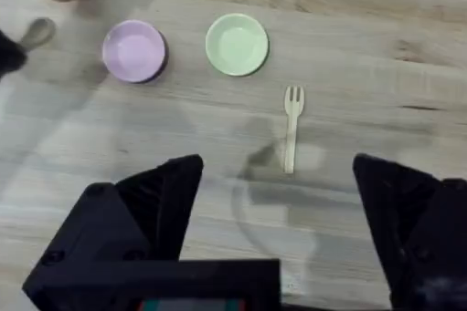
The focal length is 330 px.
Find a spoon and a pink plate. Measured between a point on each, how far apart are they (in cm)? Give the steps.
Spoon: at (38, 33), depth ~ 43.6 cm
Pink plate: at (135, 50), depth ~ 43.0 cm
Offset across the image ~ 13.2 cm
Depth offset = 43.6 - 43.0 = 0.6 cm
Straight-line distance = sqrt(offset across the image**2 + depth offset**2) = sqrt(13.2**2 + 0.6**2) = 13.2 cm
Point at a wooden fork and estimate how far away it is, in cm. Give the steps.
Location: (292, 127)
Edges: (291, 173), (295, 86)
Size in the image = sqrt((295 - 291)**2 + (173 - 86)**2) = 87 px
True size ~ 11.3 cm
Depth = focal length * true size / size in the image = 330 * 11.3 / 87 = 42.9 cm
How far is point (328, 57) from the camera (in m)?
0.432
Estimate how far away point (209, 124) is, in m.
0.435
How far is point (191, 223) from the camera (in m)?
0.436
